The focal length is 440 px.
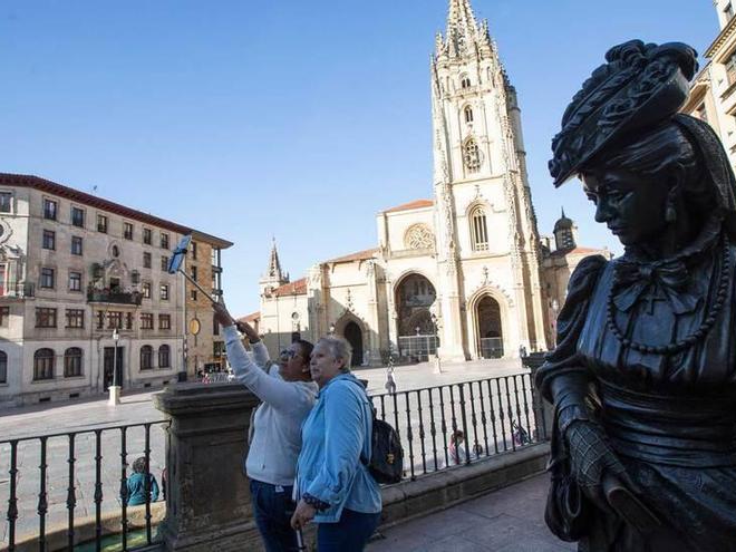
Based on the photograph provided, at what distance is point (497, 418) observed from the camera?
11.7 metres

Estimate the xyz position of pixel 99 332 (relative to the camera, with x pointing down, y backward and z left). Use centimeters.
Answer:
(383, -2857, 1806)

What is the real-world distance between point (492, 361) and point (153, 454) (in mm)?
29128

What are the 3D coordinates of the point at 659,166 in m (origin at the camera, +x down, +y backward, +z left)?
(-0.32, -1.31, -0.84)

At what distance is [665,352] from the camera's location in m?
1.25

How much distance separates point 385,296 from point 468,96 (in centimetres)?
2056

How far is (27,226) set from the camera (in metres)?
25.2

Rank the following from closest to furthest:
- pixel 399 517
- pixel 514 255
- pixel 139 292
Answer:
pixel 399 517
pixel 139 292
pixel 514 255

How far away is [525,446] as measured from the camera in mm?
5223

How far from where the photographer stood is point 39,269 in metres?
25.7

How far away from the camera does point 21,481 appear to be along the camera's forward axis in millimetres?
7723

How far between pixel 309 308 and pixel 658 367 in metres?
44.8

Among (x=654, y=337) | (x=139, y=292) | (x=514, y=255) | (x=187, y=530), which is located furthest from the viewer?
(x=514, y=255)

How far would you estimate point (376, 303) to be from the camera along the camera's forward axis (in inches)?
1672

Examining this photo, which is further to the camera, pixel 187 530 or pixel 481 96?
pixel 481 96

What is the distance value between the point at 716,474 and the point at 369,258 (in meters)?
44.8

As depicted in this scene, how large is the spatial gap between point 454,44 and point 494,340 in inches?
1190

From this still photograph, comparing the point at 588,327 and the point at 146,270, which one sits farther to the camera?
the point at 146,270

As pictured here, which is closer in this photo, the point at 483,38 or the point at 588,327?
the point at 588,327

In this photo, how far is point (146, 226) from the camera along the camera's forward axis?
34.1 metres

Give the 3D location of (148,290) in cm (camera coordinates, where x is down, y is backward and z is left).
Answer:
(113, -3313, 1702)

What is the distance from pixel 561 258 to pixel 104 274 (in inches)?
1515

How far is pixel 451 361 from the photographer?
3663 centimetres
